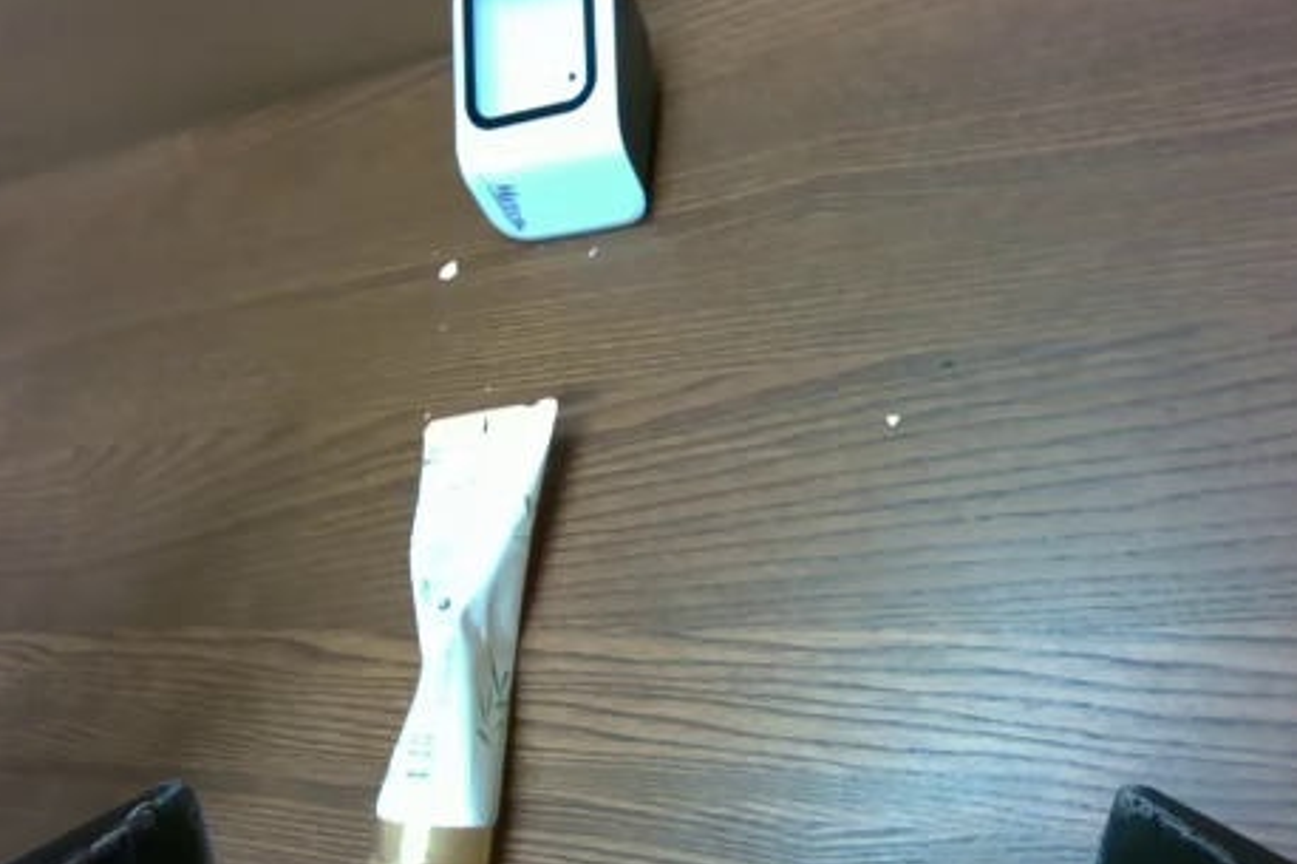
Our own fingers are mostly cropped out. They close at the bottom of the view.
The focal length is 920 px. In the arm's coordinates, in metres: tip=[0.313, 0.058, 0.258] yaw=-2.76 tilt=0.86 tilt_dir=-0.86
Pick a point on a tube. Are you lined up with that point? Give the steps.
Tube: pixel (482, 446)
Spot straight below the gripper: (915, 846)
Gap right in the picture ≈ -0.186 m
Gap up in the picture ≈ 0.183 m
Picture right, in the arm's axes = (cos(yaw), sin(yaw)) = (cos(-2.76), sin(-2.76)) = (-0.928, -0.372)
Picture up, in the arm's axes = (-sin(yaw), cos(yaw)) = (0.372, -0.928)
Move = gap right · picture right + gap up · picture up = -0.186 · (-0.928, -0.372) + 0.183 · (0.372, -0.928) = (0.241, -0.101) m
Goal = tip + move = (0.313, 0.058) + (0.241, -0.101) = (0.554, -0.043) m
Distance to move = √(0.241² + (-0.101)²) = 0.261 m
Lined up (within 0.02 m)? 0.261 ≥ 0.02, so no
